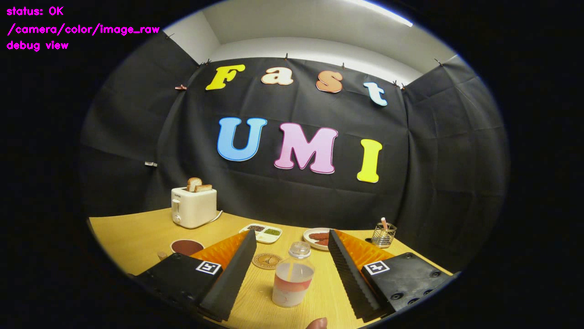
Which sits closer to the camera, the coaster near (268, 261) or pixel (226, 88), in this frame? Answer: The coaster near (268, 261)
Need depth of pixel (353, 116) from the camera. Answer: 32.6 inches
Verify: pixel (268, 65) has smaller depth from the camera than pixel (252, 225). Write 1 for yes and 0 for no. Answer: 0
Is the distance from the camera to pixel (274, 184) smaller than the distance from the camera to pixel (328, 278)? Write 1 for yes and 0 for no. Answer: 0
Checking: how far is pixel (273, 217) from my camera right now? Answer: 30.7 inches
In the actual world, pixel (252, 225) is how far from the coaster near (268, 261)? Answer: 9.0 inches
